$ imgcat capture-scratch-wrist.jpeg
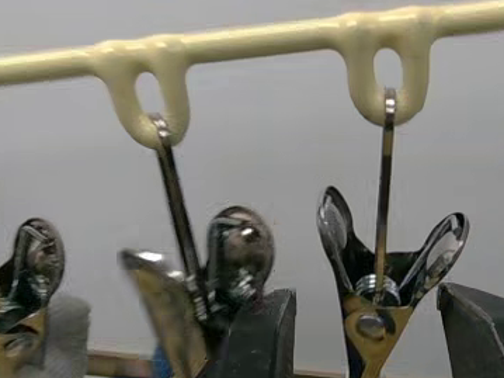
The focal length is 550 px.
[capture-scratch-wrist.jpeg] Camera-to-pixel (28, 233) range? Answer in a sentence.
The camera sees pixel (28, 233) at a depth of 0.135 meters.

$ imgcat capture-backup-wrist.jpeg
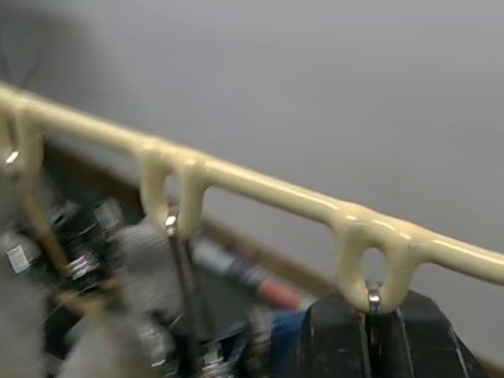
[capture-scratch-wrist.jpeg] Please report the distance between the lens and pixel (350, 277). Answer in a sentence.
The distance from the camera to pixel (350, 277) comes out to 0.112 meters.

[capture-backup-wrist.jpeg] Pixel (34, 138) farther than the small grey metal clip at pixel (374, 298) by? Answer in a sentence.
The distance from the camera to pixel (34, 138) exceeds that to the small grey metal clip at pixel (374, 298) by 0.036 meters.

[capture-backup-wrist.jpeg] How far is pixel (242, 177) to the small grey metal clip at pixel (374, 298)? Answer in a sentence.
Pixel (242, 177) and the small grey metal clip at pixel (374, 298) sit about 0.031 meters from each other.

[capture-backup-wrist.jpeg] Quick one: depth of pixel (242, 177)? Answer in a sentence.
Pixel (242, 177) has a depth from the camera of 0.096 meters.

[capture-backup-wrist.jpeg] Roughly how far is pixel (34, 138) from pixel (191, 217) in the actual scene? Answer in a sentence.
The Euclidean distance from pixel (34, 138) to pixel (191, 217) measures 0.041 meters.

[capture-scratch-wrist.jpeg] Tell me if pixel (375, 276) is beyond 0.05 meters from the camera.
yes

